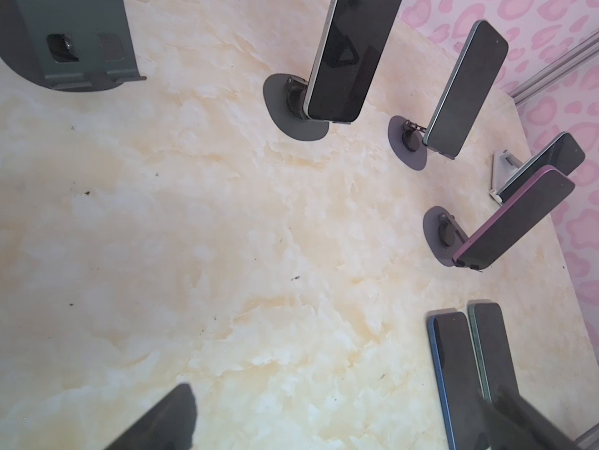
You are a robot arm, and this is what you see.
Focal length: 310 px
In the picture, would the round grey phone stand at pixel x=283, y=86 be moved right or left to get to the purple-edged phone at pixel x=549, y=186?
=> right
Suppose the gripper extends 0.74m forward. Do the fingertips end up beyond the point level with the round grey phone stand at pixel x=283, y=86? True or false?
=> true
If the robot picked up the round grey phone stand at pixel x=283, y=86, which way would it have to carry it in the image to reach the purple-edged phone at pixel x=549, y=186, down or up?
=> down
